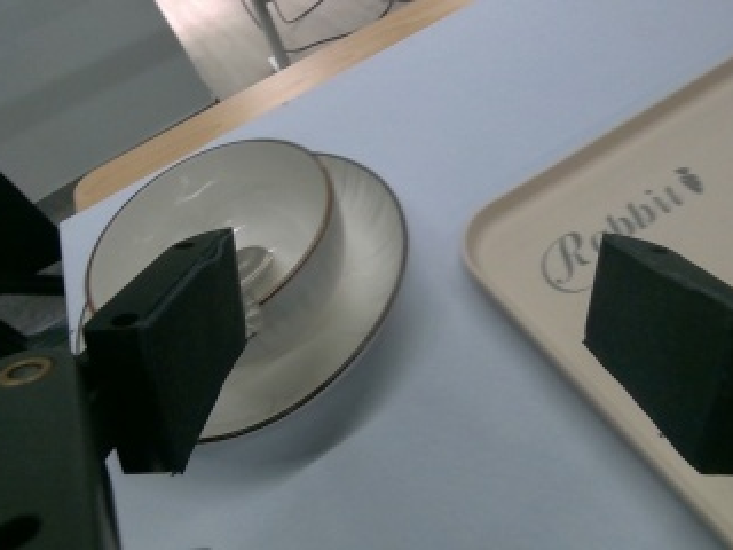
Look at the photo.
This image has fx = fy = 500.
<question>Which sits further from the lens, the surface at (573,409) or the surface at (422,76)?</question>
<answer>the surface at (422,76)</answer>
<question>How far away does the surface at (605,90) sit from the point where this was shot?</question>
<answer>0.31 m</answer>
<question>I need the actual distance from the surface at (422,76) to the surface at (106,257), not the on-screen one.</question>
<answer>0.27 m</answer>
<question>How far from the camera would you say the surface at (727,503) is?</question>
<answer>0.16 m</answer>
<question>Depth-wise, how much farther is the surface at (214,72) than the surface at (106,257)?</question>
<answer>1.80 m</answer>
